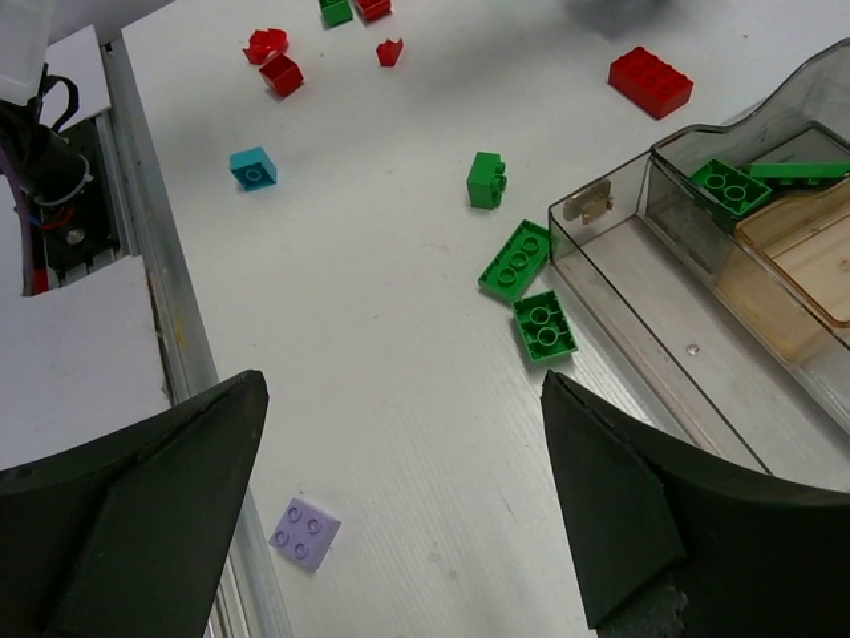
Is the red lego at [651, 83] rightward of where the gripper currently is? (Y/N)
Y.
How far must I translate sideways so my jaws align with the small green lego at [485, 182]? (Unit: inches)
Right 2.0 in.
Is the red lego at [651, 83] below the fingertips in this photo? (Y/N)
N.
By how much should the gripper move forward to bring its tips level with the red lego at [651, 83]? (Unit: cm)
33.8 cm.
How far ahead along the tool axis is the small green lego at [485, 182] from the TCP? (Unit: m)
0.258 m.
